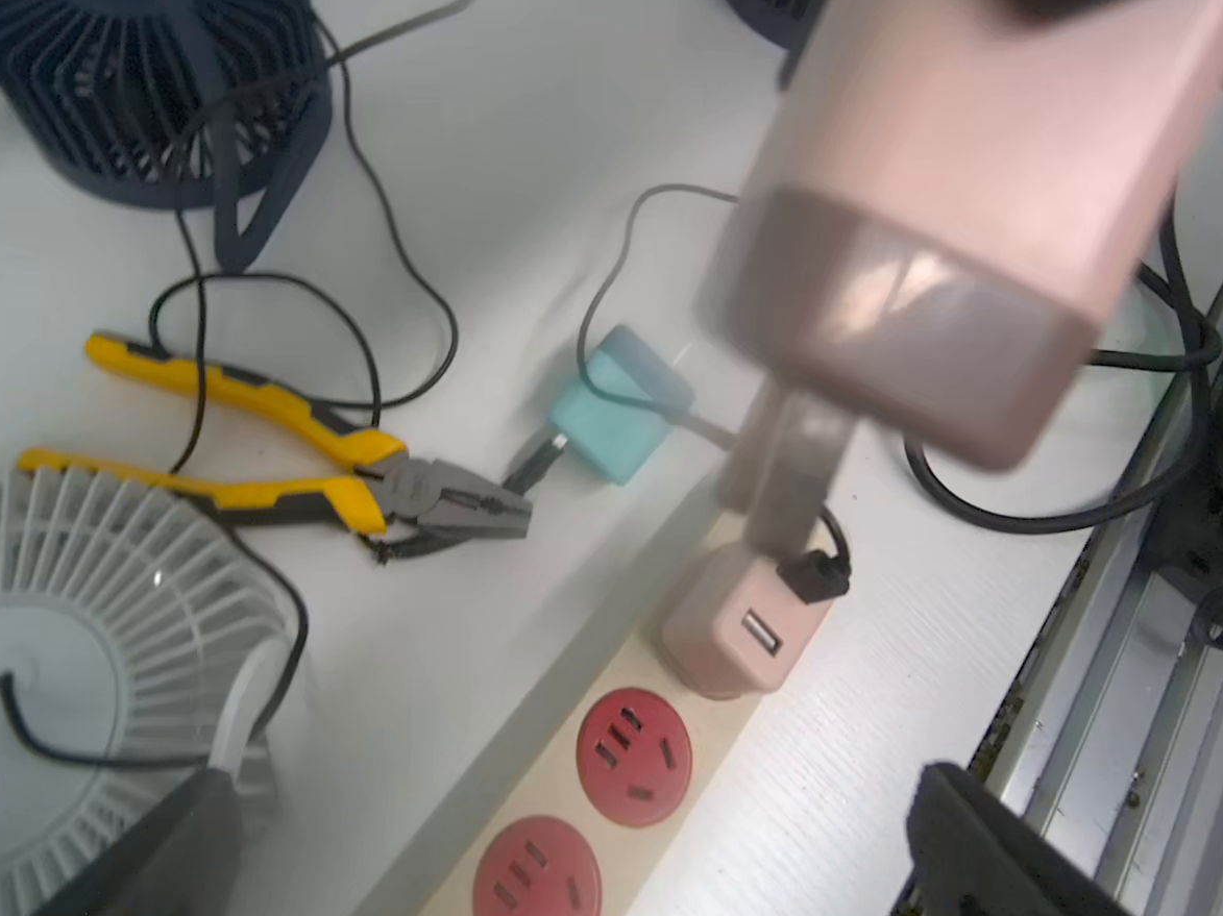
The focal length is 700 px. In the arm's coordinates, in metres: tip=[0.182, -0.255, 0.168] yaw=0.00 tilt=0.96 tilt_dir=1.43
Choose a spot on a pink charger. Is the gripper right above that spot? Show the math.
Pink charger: at (738, 632)
Where the gripper would land: (480, 786)
Gap right in the picture ≈ 0.061 m
Gap up in the picture ≈ 0.035 m
Picture right, in the arm's axes = (cos(yaw), sin(yaw)) = (cos(0.00), sin(0.00)) = (1.000, 0.000)
Picture up, in the arm's axes = (-sin(yaw), cos(yaw)) = (0.000, 1.000)
Move = gap right · picture right + gap up · picture up = 0.061 · (1.000, 0.000) + 0.035 · (0.000, 1.000) = (0.061, 0.035) m
Target = tip + move = (0.182, -0.255) + (0.061, 0.035) = (0.243, -0.220) m
Distance to move = √(0.061² + 0.035²) = 0.070 m
Lined up (within 0.02 m)? 0.070 ≥ 0.02, so no
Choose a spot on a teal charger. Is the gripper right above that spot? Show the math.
Teal charger: at (619, 410)
Where the gripper would land: (480, 786)
Gap right in the picture ≈ 0.042 m
Gap up in the picture ≈ 0.118 m
Picture right, in the arm's axes = (cos(yaw), sin(yaw)) = (cos(0.00), sin(0.00)) = (1.000, 0.000)
Picture up, in the arm's axes = (-sin(yaw), cos(yaw)) = (0.000, 1.000)
Move = gap right · picture right + gap up · picture up = 0.042 · (1.000, 0.000) + 0.118 · (0.000, 1.000) = (0.042, 0.118) m
Target = tip + move = (0.182, -0.255) + (0.042, 0.118) = (0.224, -0.137) m
Distance to move = √(0.042² + 0.118²) = 0.125 m
Lined up (within 0.02 m)? 0.125 ≥ 0.02, so no
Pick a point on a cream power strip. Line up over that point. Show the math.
Cream power strip: at (667, 728)
Where the gripper would land: (480, 786)
Gap right in the picture ≈ 0.056 m
Gap up in the picture ≈ 0.015 m
Picture right, in the arm's axes = (cos(yaw), sin(yaw)) = (cos(0.00), sin(0.00)) = (1.000, 0.000)
Picture up, in the arm's axes = (-sin(yaw), cos(yaw)) = (0.000, 1.000)
Move = gap right · picture right + gap up · picture up = 0.056 · (1.000, 0.000) + 0.015 · (0.000, 1.000) = (0.056, 0.015) m
Target = tip + move = (0.182, -0.255) + (0.056, 0.015) = (0.238, -0.240) m
Distance to move = √(0.056² + 0.015²) = 0.058 m
Lined up already (within 0.02 m)? 0.058 ≥ 0.02, so no
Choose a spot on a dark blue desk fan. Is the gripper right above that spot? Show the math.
Dark blue desk fan: at (138, 25)
Where the gripper would land: (480, 786)
Gap right in the picture ≈ -0.145 m
Gap up in the picture ≈ 0.232 m
Picture right, in the arm's axes = (cos(yaw), sin(yaw)) = (cos(0.00), sin(0.00)) = (1.000, 0.000)
Picture up, in the arm's axes = (-sin(yaw), cos(yaw)) = (0.000, 1.000)
Move = gap right · picture right + gap up · picture up = -0.145 · (1.000, 0.000) + 0.232 · (0.000, 1.000) = (-0.145, 0.232) m
Target = tip + move = (0.182, -0.255) + (-0.145, 0.232) = (0.037, -0.023) m
Distance to move = √((-0.145)² + 0.232²) = 0.274 m
Lined up (within 0.02 m)? 0.274 ≥ 0.02, so no
